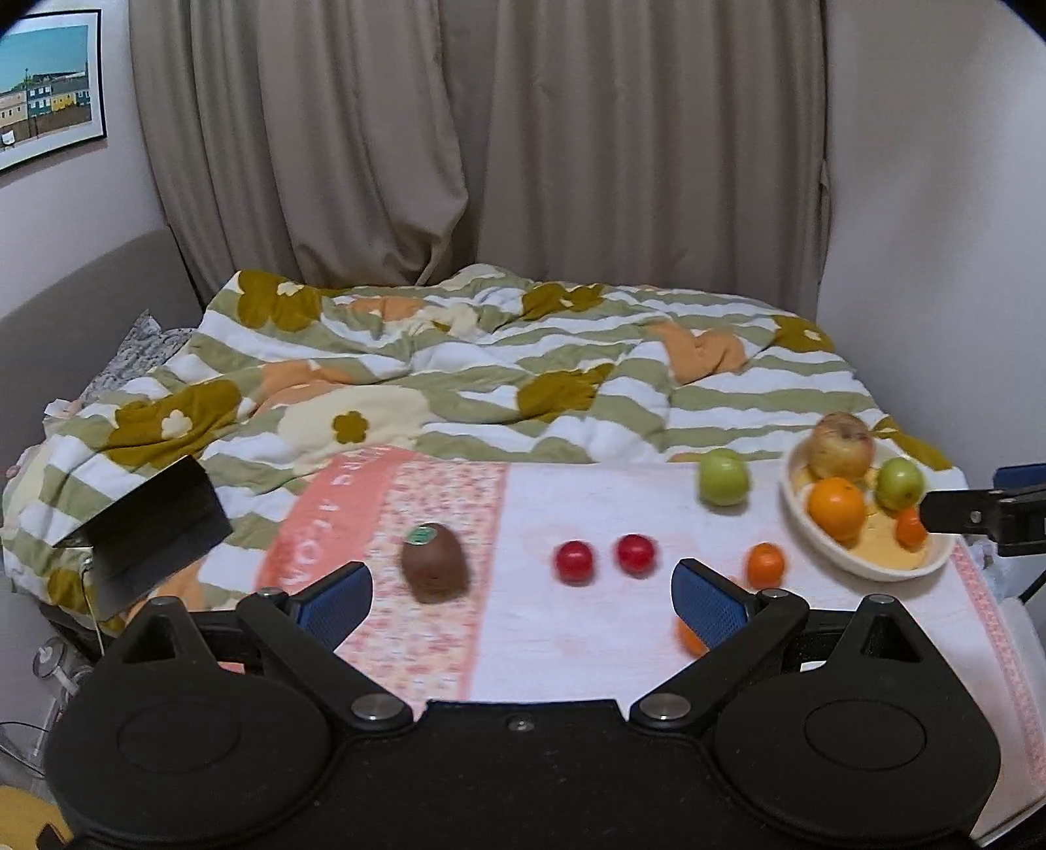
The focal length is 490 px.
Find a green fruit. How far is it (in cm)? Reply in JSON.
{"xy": [724, 482], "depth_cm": 40.1}
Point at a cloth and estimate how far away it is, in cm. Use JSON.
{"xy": [524, 635], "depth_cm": 33.4}
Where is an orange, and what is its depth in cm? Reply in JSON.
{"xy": [833, 503], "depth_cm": 35.1}
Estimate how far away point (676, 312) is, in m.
1.20
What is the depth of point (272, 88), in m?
0.97
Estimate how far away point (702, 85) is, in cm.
102.1
